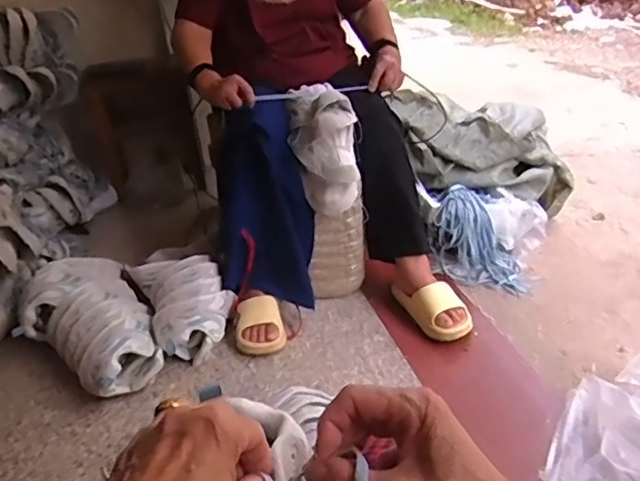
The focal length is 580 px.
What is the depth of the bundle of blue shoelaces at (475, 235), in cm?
140.9
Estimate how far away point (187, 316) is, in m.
1.250
